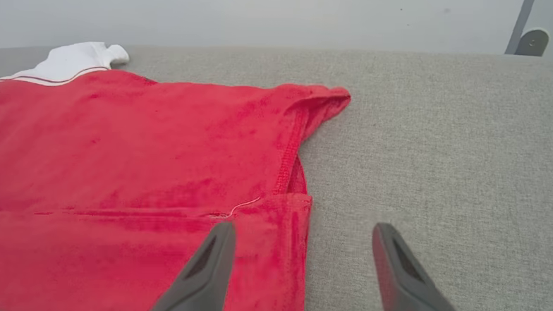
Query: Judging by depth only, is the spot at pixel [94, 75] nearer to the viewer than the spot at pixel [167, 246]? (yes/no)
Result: no
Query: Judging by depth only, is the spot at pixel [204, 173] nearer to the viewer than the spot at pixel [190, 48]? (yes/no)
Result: yes
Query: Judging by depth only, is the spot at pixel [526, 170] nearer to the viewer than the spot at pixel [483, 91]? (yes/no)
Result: yes
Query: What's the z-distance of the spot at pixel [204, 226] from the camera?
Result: 239 mm
